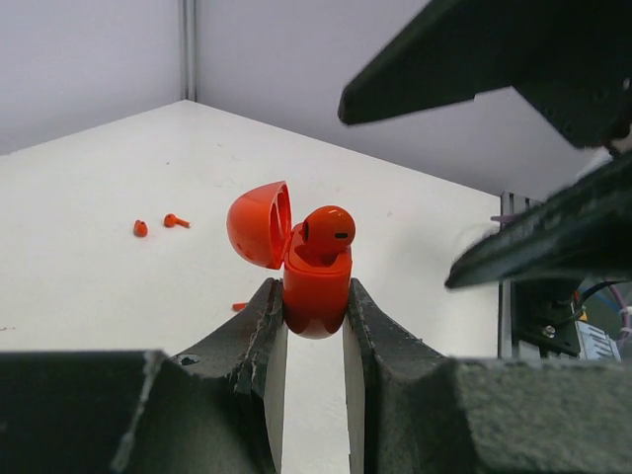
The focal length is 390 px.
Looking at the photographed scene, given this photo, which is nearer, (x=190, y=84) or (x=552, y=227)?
(x=552, y=227)

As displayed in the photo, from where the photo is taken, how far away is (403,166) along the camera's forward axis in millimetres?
793

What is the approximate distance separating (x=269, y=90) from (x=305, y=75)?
0.305 ft

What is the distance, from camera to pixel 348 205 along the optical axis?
595mm

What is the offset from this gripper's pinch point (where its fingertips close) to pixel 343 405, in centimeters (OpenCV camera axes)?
(2.2, 11.9, 17.1)

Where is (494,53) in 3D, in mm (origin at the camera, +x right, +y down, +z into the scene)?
(59, -63, 128)

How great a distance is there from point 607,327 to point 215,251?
1.590 ft

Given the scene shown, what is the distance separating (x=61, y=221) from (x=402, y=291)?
1.338 ft

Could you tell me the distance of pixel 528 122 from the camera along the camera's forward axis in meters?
0.670

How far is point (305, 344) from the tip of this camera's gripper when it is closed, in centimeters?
23.1

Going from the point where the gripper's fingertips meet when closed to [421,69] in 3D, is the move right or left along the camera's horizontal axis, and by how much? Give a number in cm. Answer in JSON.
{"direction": "right", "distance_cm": 3.3}

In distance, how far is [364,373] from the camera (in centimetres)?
7.4

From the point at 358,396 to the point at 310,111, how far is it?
79.1 centimetres

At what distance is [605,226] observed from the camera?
9.3cm

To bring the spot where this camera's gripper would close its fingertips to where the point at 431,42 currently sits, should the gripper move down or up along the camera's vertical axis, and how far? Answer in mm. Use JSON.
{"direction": "up", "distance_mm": 77}

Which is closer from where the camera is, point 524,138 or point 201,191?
point 201,191

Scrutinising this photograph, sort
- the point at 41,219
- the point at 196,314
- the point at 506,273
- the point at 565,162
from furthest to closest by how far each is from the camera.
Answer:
the point at 565,162
the point at 41,219
the point at 196,314
the point at 506,273

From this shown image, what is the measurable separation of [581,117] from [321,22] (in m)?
0.701

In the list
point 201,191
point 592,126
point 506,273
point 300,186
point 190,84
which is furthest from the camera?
point 190,84

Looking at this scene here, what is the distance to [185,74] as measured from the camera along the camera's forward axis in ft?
2.838

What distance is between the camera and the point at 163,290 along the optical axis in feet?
1.284

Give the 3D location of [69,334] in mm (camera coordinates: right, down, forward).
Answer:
(-213, 81, 332)

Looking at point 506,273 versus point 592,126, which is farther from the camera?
point 592,126

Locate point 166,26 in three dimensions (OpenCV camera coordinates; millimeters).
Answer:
(-300, -430, 767)

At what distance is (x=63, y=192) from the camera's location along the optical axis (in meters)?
0.501

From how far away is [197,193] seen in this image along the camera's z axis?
0.553 metres

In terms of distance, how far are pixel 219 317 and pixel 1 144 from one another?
45.8 cm
